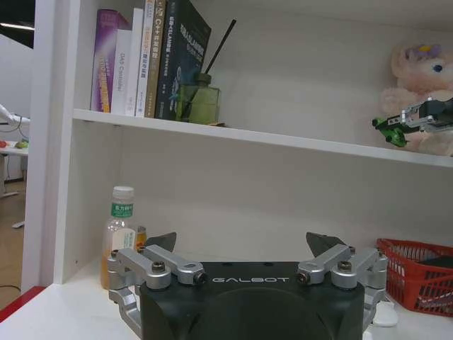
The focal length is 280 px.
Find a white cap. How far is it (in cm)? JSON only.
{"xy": [122, 193], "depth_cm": 54.6}
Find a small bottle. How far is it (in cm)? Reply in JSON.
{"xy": [118, 233], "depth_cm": 54.2}
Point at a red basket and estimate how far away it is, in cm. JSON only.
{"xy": [422, 287], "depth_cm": 60.5}
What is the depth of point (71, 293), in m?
0.525
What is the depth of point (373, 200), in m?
0.760
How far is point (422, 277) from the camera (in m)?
0.597
